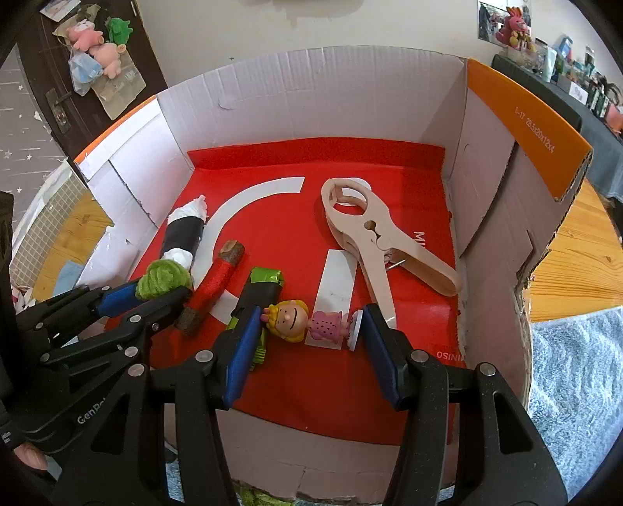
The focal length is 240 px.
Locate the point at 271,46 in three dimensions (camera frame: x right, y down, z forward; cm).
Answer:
(-18.4, -97.8, 85.1)

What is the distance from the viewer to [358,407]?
97mm

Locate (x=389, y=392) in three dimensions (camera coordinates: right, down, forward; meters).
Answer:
(0.027, 0.049, 0.069)

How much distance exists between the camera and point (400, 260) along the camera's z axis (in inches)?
5.16

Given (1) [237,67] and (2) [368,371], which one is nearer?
(2) [368,371]

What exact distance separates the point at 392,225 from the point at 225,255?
0.107 metres

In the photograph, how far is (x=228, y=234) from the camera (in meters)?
0.182

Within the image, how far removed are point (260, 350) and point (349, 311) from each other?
53 mm

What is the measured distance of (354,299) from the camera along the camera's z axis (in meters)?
0.135

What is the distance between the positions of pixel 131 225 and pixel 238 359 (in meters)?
0.180

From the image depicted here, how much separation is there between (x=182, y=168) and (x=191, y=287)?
0.152 m

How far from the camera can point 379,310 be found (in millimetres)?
107

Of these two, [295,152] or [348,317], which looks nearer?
[348,317]

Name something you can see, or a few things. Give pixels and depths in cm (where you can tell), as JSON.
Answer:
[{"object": "grey fluffy cloth", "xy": [576, 370]}, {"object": "small doll", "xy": [290, 315], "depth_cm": 11.5}]

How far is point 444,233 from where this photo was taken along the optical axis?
0.147 meters

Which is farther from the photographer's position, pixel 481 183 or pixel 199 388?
pixel 481 183

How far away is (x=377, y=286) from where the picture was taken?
116 millimetres

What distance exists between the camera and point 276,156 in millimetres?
209
